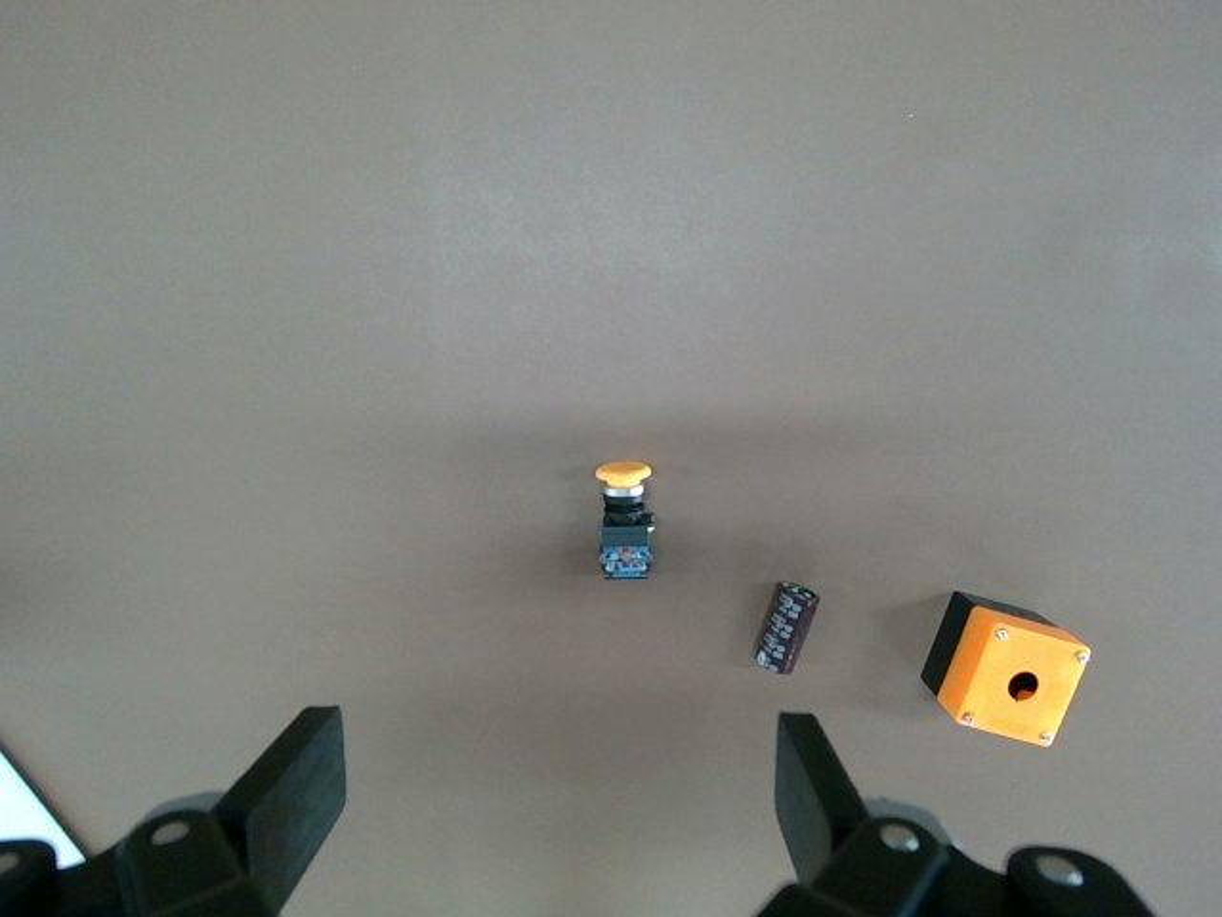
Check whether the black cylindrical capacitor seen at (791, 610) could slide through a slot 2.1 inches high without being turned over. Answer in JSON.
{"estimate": true}
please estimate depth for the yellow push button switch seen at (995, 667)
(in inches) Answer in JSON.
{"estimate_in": 19.5}
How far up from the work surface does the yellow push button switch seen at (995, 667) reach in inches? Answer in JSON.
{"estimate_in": 2.5}
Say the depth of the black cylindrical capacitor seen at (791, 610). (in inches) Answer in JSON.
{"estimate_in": 20.8}
